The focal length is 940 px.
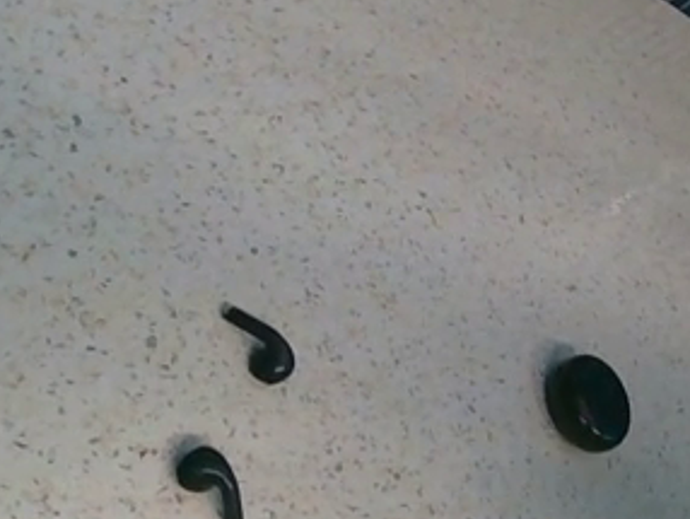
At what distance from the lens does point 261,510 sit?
327 millimetres

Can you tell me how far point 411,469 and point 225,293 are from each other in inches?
4.08

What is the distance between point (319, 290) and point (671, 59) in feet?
1.447

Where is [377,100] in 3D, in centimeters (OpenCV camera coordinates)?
(1.7, -7.6, 45.8)

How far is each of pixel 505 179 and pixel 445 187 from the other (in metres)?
0.051

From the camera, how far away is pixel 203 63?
1.297ft

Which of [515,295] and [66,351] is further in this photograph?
[515,295]

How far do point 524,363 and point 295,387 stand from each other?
14.0 cm

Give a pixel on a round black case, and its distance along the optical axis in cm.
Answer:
(587,401), 43.9 cm

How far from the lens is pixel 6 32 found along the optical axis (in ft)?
1.125

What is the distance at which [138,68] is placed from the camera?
14.69 inches

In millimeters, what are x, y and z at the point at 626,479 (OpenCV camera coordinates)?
(144, 112, 465)

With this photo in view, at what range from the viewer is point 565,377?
0.444 meters

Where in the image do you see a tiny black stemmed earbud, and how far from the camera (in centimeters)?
[211, 483], 30.9 centimeters

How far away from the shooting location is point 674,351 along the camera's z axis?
54.2 centimetres

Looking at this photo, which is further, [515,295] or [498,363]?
[515,295]

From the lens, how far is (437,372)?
410 millimetres

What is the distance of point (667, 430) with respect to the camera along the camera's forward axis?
506 millimetres
